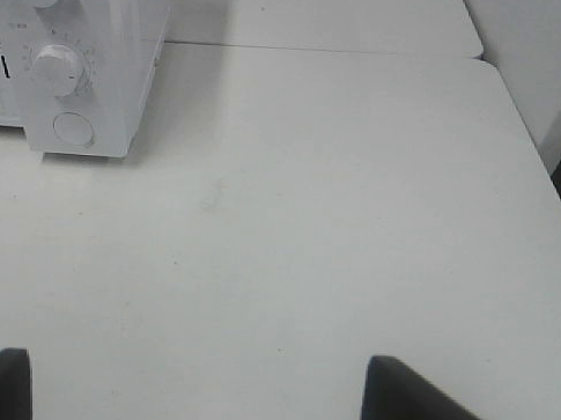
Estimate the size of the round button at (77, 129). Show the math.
Physical size ≈ 3.3 cm
Edge pixels: (54, 129), (91, 129)
Size in pixels = 91 − 54 = 37 px
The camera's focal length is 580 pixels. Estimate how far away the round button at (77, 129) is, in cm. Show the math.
Depth = focal length × physical size ÷ size in pixels = 580 × 3.3 ÷ 37 = 51.7 cm
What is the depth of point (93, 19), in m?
0.436
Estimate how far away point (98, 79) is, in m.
0.473
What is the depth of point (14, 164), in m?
0.542
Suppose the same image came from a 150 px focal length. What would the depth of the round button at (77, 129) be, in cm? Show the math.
Depth = focal length × physical size ÷ size in pixels = 150 × 3.3 ÷ 37 = 13.4 cm
